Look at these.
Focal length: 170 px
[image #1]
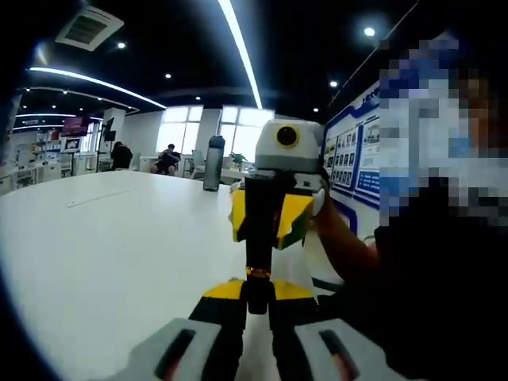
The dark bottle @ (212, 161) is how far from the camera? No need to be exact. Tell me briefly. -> That's 661 mm.
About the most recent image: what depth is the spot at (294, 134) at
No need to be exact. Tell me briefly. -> Depth: 183 mm.
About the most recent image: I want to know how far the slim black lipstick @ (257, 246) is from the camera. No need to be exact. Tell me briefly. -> Looks like 96 mm.
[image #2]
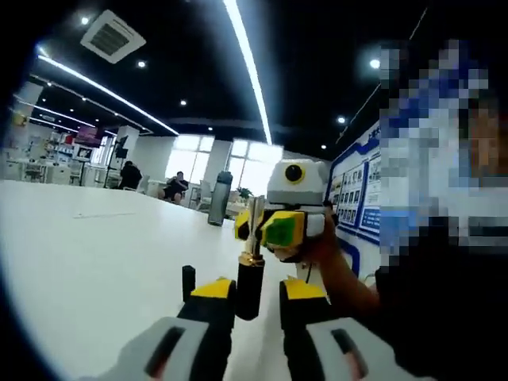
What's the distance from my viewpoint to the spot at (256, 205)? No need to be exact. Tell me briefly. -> It's about 106 mm away.
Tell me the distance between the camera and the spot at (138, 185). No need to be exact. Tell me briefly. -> I'd estimate 2767 mm.
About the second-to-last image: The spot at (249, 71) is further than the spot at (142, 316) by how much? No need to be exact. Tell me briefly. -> The gap is 2132 mm.
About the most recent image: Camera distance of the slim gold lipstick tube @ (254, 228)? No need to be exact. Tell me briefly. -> That's 106 mm.
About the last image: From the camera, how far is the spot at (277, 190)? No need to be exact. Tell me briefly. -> Around 222 mm.
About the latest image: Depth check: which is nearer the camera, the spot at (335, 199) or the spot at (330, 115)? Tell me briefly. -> I'd say the spot at (330, 115).
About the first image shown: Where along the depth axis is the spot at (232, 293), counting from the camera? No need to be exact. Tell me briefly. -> Maybe 88 mm.
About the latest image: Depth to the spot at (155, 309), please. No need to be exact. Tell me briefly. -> That's 141 mm.
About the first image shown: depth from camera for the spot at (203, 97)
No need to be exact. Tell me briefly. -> Depth: 4050 mm.
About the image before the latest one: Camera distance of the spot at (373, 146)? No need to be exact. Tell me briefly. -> Roughly 1683 mm from the viewpoint.
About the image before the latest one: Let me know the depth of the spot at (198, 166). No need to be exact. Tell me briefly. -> That's 2584 mm.
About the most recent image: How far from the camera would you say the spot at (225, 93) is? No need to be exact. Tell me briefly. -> Maybe 2904 mm.
